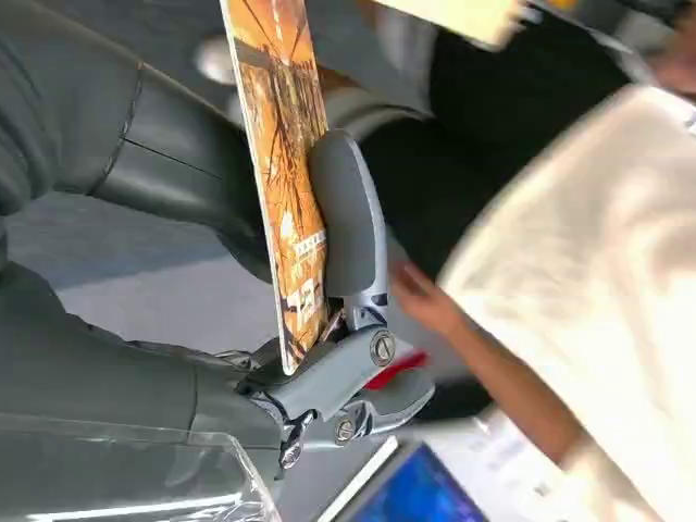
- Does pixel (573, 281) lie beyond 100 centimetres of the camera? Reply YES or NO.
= NO.
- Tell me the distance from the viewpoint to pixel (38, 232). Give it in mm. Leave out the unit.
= 1259
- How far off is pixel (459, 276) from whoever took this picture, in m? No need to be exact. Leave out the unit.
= 0.65
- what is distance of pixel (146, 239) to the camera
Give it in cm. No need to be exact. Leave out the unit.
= 153
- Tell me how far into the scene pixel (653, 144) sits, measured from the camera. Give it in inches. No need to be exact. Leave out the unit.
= 22
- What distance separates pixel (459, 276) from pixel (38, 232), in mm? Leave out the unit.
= 1176
